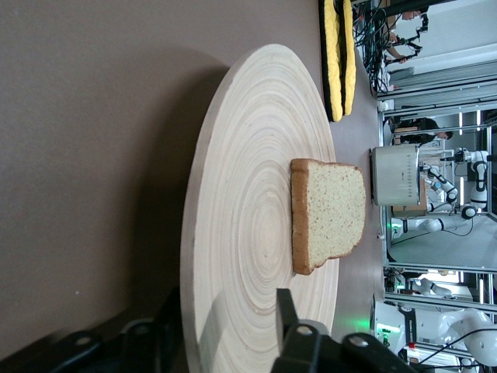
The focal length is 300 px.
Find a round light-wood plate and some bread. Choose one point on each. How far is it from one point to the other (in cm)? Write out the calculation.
Round light-wood plate: at (266, 120), depth ≈ 23.9 cm
Bread: at (328, 190), depth ≈ 32.4 cm
Difference in the image plane ≈ 9.1 cm
Depth difference = 32.4 − 23.9 = 8.5 cm
Total distance = √(difference in the image plane² + depth difference²) = √(9.1² + 8.5²) = 12.5 cm
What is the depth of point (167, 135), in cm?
16.8
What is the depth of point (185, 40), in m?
0.186
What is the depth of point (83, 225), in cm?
12.2
